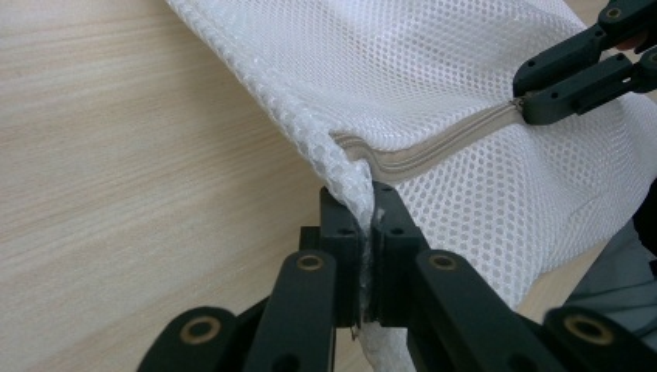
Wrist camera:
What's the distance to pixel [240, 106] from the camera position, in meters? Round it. Depth: 0.16 meters.
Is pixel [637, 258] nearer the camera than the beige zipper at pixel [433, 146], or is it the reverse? It looks like the beige zipper at pixel [433, 146] is nearer.
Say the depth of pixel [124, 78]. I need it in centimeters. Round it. That's 14 centimeters.
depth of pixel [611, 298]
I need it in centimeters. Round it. Close to 29 centimeters.
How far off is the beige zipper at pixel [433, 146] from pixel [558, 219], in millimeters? Roughly 75 millimeters.
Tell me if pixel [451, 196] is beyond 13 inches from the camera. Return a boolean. False
